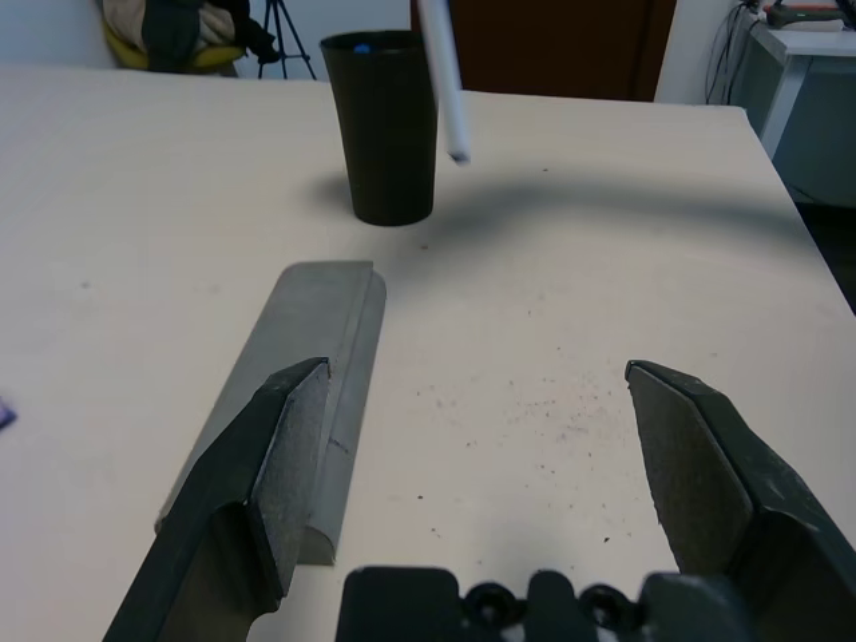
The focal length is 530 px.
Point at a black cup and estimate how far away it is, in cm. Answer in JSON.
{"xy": [379, 67], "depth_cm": 30.1}
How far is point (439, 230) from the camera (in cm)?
36.7
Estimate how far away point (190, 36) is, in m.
1.408
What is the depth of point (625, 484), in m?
0.197
